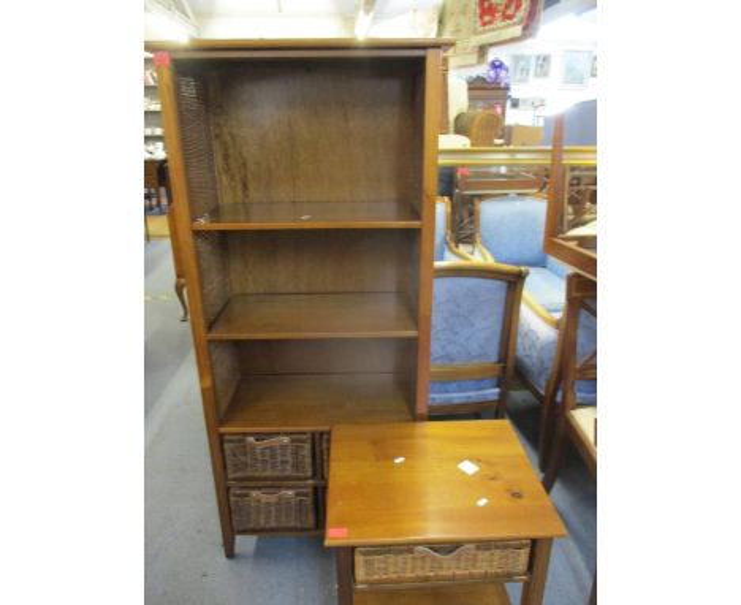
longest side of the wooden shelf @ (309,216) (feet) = 2
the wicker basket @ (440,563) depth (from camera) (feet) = 4
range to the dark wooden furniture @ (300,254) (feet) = 6
